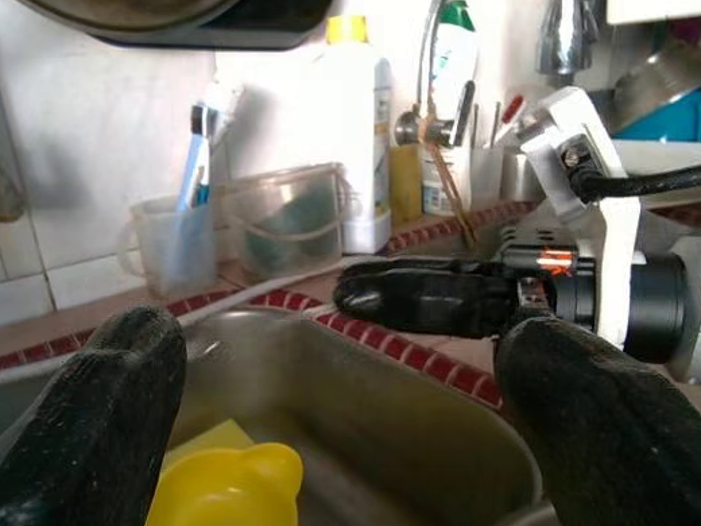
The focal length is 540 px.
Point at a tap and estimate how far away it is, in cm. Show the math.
Pixel: (568, 31)
Edges: (542, 23), (597, 35)
Span in the image = √((597 − 542)² + (35 − 23)²) = 56 px
Physical span ≈ 5.4 cm
Depth = focal length × physical span / span in the image = 540 × 5.4 / 56 = 52.1 cm
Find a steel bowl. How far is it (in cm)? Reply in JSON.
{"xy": [109, 7], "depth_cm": 40.4}
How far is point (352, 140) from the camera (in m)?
0.533
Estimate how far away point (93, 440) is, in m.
0.063
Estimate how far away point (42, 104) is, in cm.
43.9
